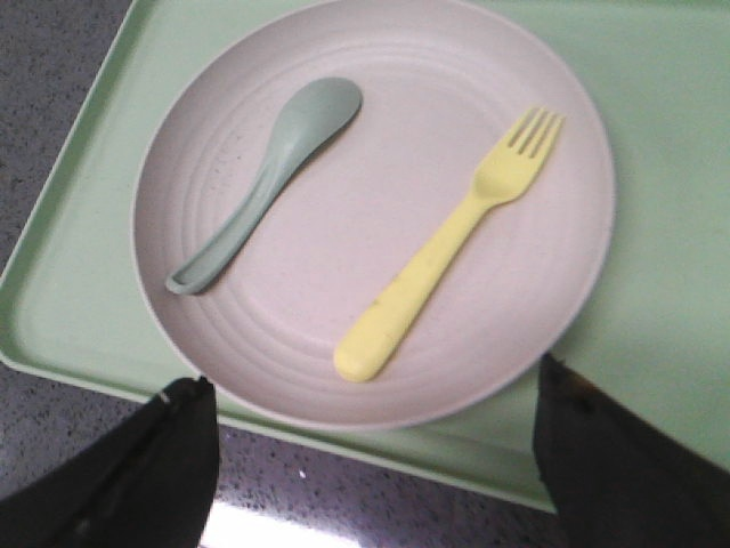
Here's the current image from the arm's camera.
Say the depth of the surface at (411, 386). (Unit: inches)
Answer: Looks like 9.4 inches.
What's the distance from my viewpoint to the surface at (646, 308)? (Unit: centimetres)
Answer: Roughly 24.5 centimetres from the viewpoint.
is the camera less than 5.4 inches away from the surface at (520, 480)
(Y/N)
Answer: N
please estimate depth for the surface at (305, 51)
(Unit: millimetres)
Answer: Estimated at 313 millimetres.
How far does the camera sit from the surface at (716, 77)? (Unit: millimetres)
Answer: Roughly 281 millimetres from the viewpoint.
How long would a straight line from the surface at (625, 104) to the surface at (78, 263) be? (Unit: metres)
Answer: It comes to 0.300 metres.
